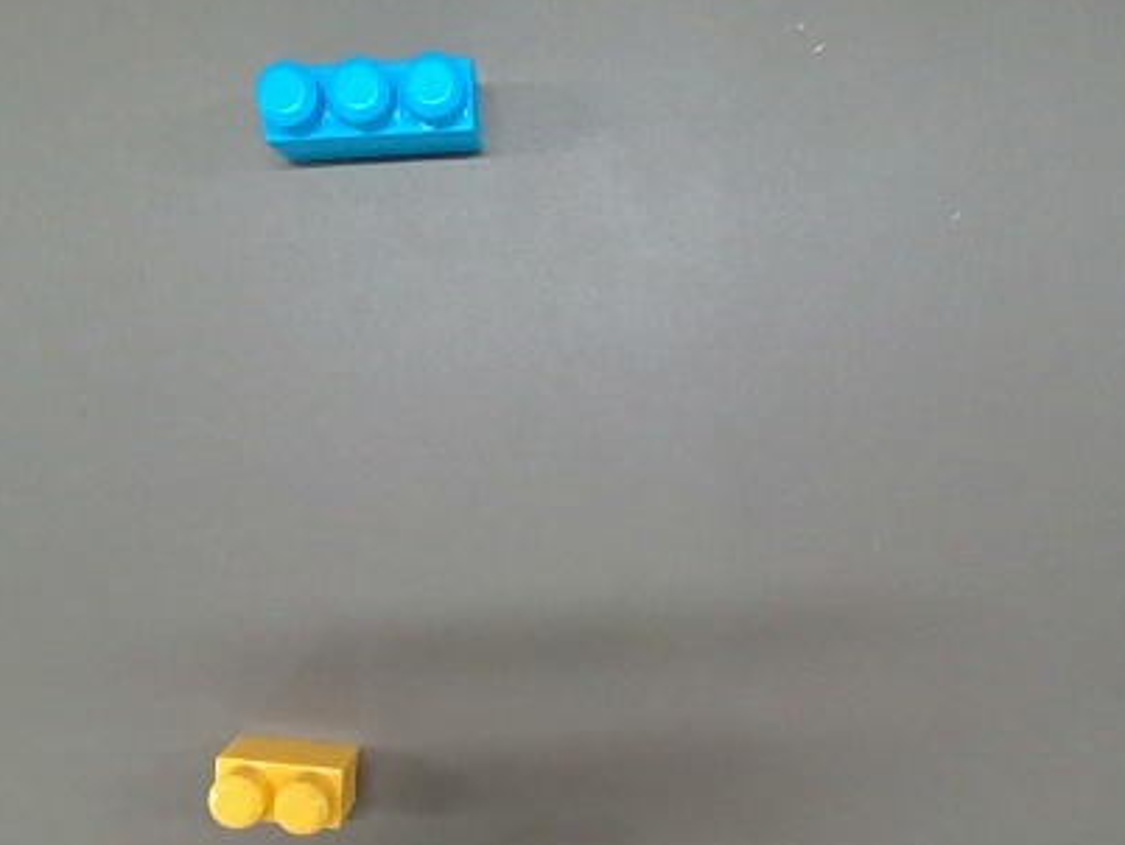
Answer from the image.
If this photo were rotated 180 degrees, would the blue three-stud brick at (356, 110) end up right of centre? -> Yes.
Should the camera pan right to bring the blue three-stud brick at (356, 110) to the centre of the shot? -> No.
